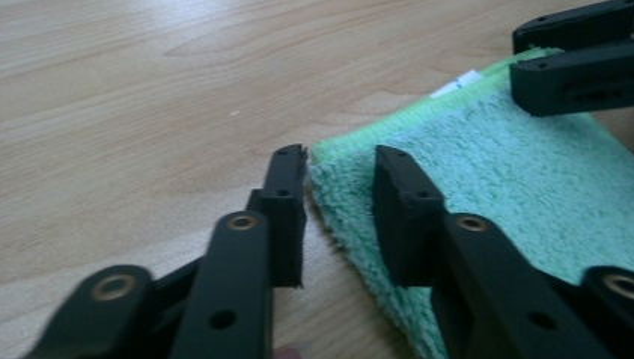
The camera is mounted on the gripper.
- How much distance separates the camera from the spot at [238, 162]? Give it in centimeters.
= 11.5
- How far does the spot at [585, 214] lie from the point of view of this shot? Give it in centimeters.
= 10.8
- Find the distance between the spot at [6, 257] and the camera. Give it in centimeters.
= 9.2
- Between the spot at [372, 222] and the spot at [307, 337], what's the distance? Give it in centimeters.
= 3.9
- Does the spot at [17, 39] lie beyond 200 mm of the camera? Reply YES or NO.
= NO.
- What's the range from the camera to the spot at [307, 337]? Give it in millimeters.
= 95
